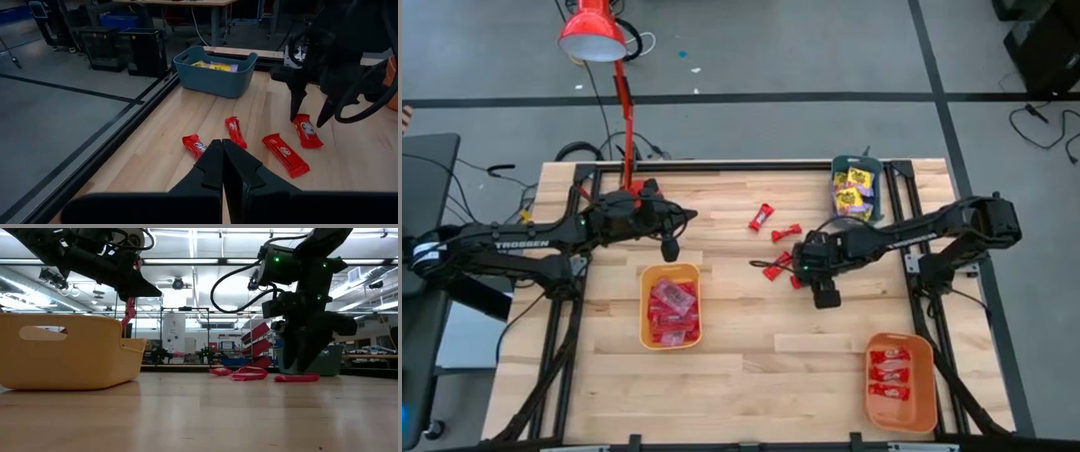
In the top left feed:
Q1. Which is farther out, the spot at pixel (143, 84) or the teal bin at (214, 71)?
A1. the spot at pixel (143, 84)

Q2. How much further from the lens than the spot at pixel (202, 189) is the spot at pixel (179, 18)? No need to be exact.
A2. 3.2 m

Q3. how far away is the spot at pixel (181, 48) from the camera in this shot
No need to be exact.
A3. 3.1 m

